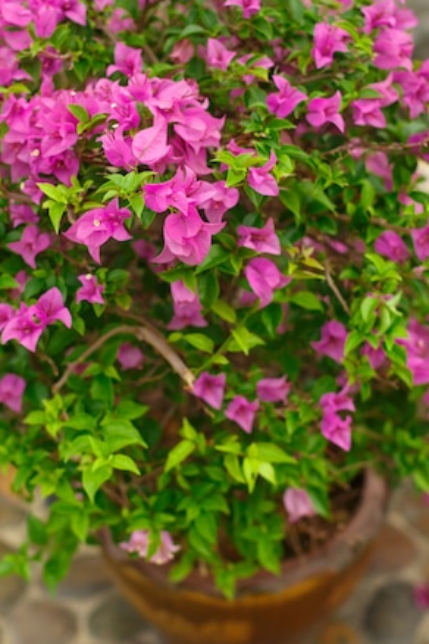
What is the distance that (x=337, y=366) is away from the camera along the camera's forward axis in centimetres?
205

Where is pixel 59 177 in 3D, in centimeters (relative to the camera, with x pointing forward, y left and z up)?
(167, 24, 23)

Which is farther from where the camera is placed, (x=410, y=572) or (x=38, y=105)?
(x=410, y=572)

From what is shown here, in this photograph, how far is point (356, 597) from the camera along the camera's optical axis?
106 inches

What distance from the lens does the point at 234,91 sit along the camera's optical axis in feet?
6.05

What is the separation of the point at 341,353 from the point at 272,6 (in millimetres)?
649

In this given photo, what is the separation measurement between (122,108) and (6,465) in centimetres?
77

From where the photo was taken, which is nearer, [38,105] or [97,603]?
[38,105]

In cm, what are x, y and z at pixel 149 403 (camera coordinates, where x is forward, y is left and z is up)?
(227, 14, -17)

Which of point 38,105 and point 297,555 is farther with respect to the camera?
point 297,555

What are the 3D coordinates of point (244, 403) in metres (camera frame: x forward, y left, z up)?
(1.88, -0.05, -0.14)

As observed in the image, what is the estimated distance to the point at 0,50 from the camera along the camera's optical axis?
1864 mm

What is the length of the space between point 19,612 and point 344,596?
2.69ft

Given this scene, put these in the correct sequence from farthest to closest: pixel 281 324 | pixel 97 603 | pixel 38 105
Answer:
pixel 97 603
pixel 281 324
pixel 38 105

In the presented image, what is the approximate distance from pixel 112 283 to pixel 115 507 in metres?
0.55

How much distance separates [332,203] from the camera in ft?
6.17

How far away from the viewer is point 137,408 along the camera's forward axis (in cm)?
186

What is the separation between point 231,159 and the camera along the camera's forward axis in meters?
1.60

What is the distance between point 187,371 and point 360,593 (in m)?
1.19

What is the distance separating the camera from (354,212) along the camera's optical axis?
1.90 metres

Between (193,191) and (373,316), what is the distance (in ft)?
1.39

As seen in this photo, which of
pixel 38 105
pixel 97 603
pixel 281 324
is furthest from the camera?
pixel 97 603

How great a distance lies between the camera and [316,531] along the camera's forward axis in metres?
2.39
